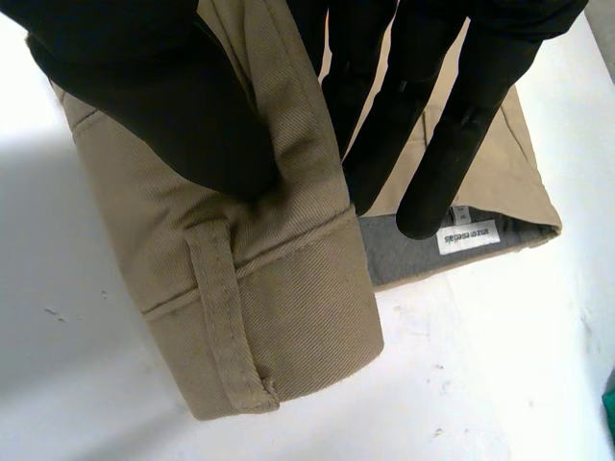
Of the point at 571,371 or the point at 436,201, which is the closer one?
the point at 436,201

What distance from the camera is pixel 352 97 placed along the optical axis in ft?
0.433

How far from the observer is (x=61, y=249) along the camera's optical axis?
13.5cm

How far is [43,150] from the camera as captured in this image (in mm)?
139

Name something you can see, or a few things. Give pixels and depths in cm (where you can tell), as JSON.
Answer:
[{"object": "khaki shorts", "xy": [278, 317]}, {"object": "white label", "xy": [467, 237], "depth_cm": 25.7}]

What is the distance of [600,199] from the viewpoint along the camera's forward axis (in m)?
0.417

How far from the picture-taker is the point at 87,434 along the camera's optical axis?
5.01 inches

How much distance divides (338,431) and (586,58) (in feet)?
1.997

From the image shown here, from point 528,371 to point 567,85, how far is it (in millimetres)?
362

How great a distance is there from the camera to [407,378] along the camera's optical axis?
20.7cm

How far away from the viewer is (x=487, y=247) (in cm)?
26.6

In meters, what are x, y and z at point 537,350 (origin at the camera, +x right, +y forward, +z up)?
(0.173, 0.279, -0.091)

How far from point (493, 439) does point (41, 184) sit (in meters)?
0.275

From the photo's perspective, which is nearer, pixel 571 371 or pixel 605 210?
pixel 571 371

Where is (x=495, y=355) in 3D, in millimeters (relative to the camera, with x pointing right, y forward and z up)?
(128, 251, -86)

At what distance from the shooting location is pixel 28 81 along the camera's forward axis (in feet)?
0.463

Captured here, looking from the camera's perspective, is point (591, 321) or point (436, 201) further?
point (591, 321)

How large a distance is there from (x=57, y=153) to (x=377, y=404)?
183 mm
